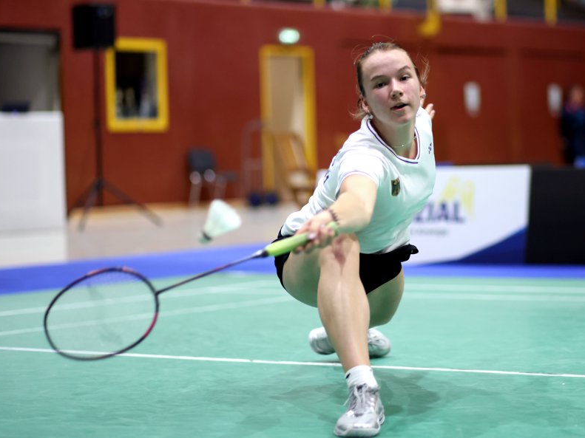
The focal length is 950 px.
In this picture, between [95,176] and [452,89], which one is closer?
[95,176]

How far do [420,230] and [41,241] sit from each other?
4.65m

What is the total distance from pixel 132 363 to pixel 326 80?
46.9 ft

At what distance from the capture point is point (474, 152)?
20.3 m

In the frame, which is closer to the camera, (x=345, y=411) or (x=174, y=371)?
(x=345, y=411)

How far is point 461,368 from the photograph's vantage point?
3.91 m

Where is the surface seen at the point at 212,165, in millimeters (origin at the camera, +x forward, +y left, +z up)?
(16092, 1354, 915)

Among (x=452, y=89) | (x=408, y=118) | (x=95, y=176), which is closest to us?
(x=408, y=118)

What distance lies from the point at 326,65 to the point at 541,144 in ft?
20.8

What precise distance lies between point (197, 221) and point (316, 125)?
5.58m

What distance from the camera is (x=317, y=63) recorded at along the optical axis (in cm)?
1789

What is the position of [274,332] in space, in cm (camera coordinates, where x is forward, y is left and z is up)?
(486, 9, -58)

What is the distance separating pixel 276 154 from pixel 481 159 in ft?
19.7

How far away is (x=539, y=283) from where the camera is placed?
21.6 ft

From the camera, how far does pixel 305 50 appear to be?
58.3 ft

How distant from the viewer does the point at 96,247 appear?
9606 mm

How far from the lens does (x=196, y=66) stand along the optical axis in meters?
16.3

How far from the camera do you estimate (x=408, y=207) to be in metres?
3.24

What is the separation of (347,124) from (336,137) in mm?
455

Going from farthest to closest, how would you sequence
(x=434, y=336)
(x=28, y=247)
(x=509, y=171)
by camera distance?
1. (x=28, y=247)
2. (x=509, y=171)
3. (x=434, y=336)

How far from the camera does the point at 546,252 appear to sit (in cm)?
737

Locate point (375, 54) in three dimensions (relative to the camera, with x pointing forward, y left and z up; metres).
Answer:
(3.17, -0.28, 0.55)
